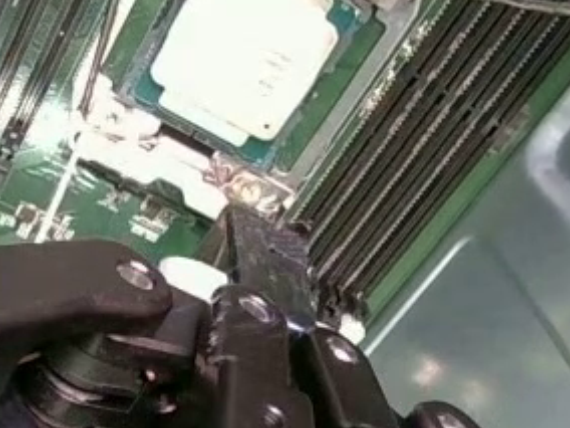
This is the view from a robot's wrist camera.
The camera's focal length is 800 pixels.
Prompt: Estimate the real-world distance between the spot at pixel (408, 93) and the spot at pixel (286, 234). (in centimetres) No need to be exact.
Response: About 10 cm

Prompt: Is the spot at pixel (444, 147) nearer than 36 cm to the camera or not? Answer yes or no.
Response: Yes

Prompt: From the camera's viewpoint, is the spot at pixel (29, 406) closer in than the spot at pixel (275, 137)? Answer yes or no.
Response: Yes

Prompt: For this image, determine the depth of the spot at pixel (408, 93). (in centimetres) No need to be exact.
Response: About 25 cm

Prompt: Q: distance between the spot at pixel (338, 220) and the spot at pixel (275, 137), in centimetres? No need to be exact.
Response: About 4 cm

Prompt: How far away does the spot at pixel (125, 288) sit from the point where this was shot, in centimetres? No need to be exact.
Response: About 11 cm

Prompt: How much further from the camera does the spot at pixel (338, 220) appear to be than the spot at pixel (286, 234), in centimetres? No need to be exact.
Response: About 10 cm

